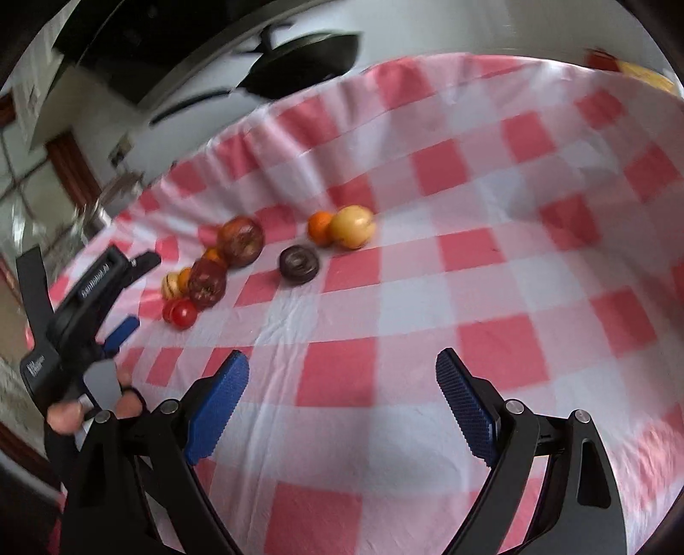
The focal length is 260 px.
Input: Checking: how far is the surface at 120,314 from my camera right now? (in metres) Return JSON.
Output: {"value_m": 0.307}
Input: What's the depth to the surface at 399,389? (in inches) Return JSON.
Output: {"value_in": 6.0}
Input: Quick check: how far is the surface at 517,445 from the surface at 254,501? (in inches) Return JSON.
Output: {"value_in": 6.2}
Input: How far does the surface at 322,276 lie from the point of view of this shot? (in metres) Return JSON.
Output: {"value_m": 0.264}
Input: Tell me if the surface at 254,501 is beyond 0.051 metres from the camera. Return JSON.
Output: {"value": true}
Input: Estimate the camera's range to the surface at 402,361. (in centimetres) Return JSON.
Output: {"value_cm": 16.6}
